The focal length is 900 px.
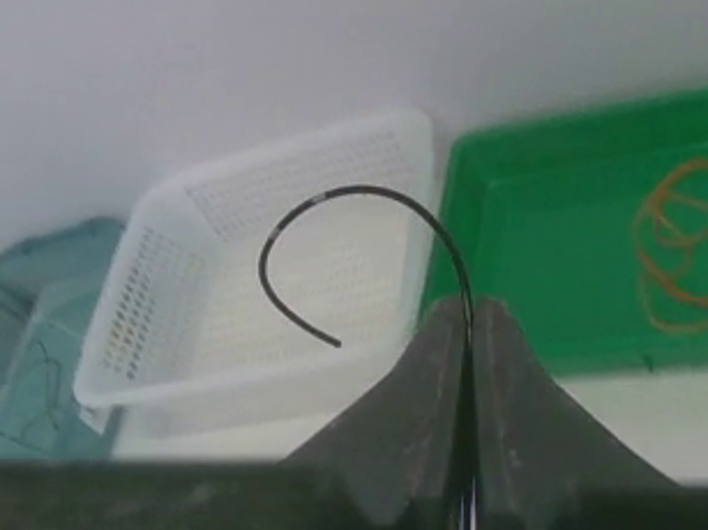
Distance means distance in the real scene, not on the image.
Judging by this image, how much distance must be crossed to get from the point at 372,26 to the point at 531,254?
0.24m

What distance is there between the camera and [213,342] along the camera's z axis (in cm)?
94.8

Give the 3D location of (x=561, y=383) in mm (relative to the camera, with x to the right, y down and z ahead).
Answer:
(167, 95, 714)

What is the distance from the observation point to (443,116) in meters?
0.84

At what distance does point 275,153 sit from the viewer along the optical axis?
908 millimetres

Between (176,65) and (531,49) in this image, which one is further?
(176,65)

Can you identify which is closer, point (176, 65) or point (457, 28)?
point (457, 28)

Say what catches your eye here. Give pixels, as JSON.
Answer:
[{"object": "black wire", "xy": [363, 190]}]

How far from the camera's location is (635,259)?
735mm

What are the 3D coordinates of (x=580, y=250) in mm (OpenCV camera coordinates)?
(198, -13, 773)

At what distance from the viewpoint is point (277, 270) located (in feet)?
3.14

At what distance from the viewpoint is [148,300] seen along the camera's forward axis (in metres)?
0.94

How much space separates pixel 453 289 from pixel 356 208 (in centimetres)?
20.0

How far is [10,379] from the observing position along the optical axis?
3.598 ft

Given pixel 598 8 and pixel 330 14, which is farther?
pixel 330 14

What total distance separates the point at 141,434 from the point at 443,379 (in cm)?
87.1

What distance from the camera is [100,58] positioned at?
2.766ft

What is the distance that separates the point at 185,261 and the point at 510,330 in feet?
2.91
